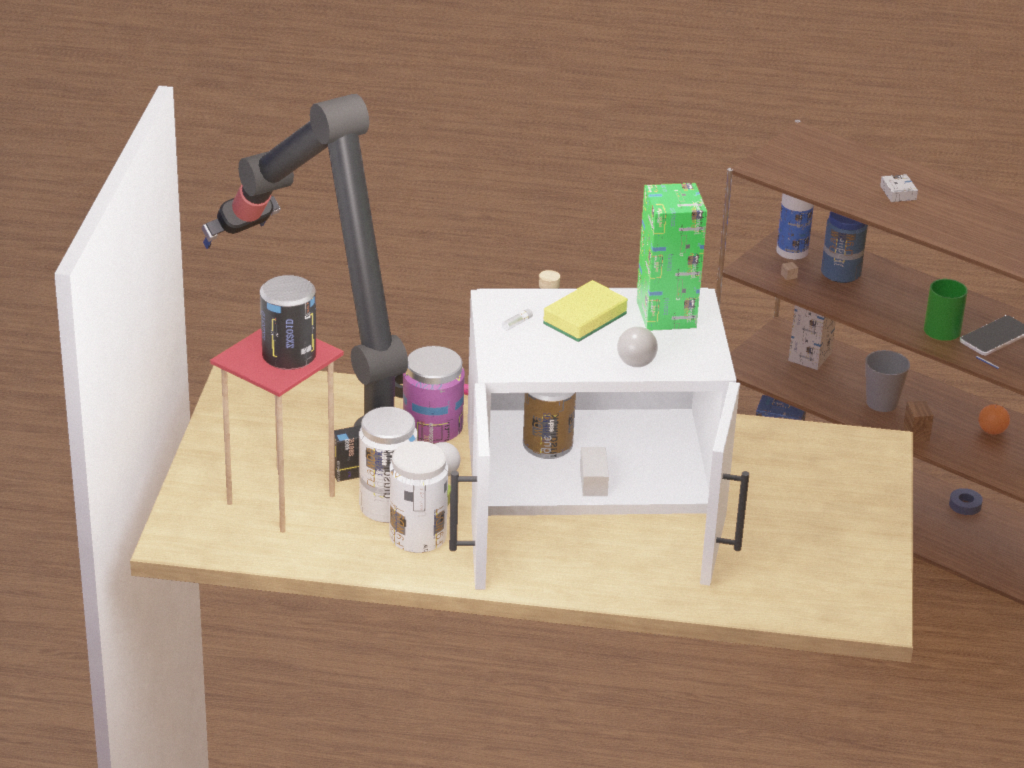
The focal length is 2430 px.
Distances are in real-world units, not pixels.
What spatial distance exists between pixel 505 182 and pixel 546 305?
265.8cm

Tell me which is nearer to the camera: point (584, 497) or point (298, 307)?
point (298, 307)

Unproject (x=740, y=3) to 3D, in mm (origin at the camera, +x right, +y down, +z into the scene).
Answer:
(659, -1097, 7008)

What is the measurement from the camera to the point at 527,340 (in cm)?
340.4

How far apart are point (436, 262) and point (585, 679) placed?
1512mm

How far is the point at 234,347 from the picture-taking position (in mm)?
3333

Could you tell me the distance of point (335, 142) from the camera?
3.372 meters

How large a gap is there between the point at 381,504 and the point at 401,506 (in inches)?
3.13

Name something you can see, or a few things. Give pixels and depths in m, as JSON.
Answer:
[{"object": "box", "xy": [671, 256], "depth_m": 3.368}, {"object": "sponge", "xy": [585, 311], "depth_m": 3.419}]

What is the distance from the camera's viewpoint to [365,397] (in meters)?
3.520

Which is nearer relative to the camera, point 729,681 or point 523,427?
point 523,427

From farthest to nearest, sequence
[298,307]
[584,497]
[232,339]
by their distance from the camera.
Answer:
1. [232,339]
2. [584,497]
3. [298,307]

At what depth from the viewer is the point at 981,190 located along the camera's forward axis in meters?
4.708

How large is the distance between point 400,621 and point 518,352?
4.666ft

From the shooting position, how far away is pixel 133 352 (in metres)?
3.434

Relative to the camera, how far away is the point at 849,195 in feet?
15.340

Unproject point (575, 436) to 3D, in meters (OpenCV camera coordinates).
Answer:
(0.094, 0.077, 3.581)

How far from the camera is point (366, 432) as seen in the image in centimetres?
335.0
